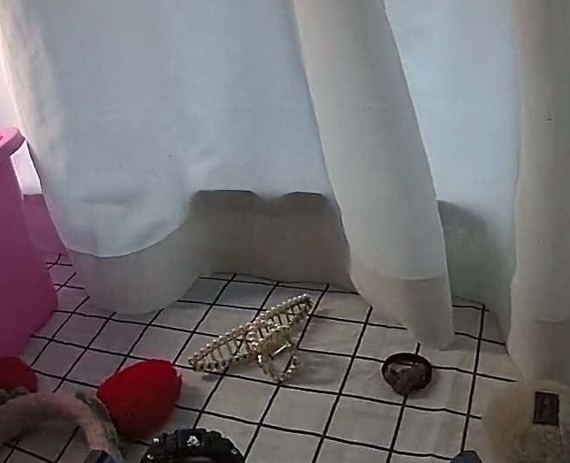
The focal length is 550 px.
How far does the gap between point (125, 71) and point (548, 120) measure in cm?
29.9

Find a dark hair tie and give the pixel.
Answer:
(410, 372)

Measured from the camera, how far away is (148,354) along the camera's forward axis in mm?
443

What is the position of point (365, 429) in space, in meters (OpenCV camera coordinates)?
(0.055, 0.133, 0.347)

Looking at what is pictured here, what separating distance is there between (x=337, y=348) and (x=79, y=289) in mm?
290

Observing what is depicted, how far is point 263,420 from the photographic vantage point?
1.208 ft

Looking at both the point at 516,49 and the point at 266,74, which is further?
the point at 266,74

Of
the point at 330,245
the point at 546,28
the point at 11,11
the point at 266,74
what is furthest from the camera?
the point at 330,245

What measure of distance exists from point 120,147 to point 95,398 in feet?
0.637

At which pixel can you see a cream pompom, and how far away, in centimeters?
(535,424), 28.5 centimeters

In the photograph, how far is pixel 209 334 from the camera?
17.89 inches

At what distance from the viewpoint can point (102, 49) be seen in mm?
377

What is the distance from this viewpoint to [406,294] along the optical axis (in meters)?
0.381

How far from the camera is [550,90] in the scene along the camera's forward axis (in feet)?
0.799

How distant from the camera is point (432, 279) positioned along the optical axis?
367 mm

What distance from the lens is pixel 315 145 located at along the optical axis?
1.404ft

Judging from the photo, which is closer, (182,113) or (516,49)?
(516,49)

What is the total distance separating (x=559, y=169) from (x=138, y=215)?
0.326 m

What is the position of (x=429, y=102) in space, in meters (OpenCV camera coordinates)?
(0.103, -0.096, 0.377)
